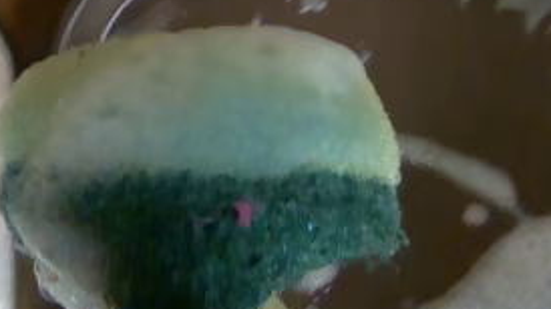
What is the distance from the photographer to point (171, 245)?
0.244ft

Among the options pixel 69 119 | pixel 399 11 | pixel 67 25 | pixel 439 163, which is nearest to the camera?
pixel 69 119

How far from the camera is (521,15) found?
0.756 ft

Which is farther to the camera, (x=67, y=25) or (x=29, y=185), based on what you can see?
(x=67, y=25)

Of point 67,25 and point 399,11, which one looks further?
point 399,11

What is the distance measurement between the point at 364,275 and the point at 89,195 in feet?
0.61

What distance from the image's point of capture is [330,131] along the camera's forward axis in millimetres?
81

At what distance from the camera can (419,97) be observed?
232mm

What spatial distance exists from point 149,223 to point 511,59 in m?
0.19

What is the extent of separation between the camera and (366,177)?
0.08 m

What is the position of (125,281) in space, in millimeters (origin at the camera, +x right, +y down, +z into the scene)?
(-17, 14, 75)

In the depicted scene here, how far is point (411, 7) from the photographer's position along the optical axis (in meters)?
0.22

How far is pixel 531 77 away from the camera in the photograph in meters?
0.24

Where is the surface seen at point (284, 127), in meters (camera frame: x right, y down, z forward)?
(0.001, -0.003, 0.078)

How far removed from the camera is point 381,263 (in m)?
0.25

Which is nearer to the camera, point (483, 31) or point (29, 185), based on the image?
point (29, 185)

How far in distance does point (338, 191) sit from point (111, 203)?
0.03 meters

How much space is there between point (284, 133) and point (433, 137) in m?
0.17

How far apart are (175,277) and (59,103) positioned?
0.084 ft

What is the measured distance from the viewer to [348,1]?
216 millimetres

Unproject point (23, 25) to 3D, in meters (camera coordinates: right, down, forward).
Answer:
(-0.081, -0.041, 0.199)

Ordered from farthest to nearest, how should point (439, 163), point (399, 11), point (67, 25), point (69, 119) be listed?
1. point (439, 163)
2. point (399, 11)
3. point (67, 25)
4. point (69, 119)
